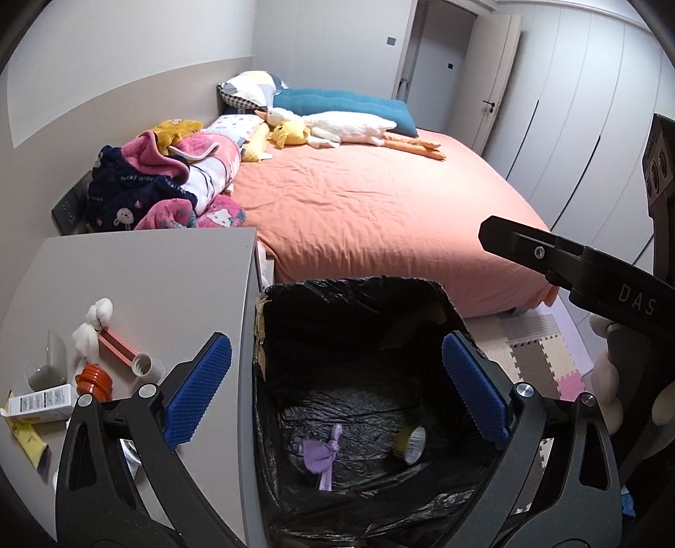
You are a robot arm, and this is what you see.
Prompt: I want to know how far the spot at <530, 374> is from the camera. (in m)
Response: Its depth is about 1.001 metres.

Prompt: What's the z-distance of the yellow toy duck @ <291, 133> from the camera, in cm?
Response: Looks like 120.7 centimetres.

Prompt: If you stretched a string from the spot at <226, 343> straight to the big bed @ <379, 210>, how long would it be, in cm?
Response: 90.4 centimetres

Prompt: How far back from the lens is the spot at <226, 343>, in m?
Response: The spot at <226, 343> sits about 0.102 metres away.

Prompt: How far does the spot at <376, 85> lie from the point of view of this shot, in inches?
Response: Estimated at 89.0 inches.

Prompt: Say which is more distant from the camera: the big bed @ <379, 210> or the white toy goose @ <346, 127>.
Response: My answer is the white toy goose.

